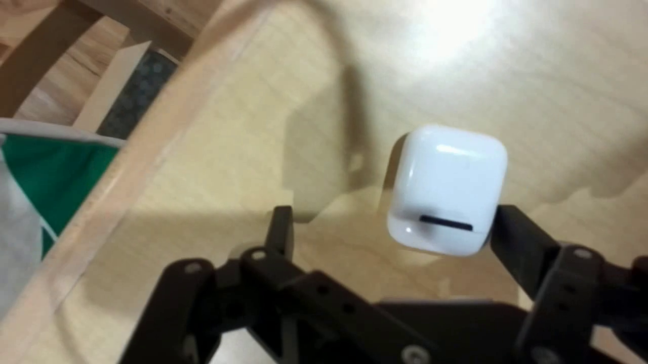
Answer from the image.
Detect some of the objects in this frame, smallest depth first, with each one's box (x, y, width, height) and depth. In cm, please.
- white earbud case: [387, 125, 120, 131], 14.7 cm
- green and white fabric: [0, 119, 123, 200], 25.8 cm
- wooden chair: [0, 0, 193, 132], 39.2 cm

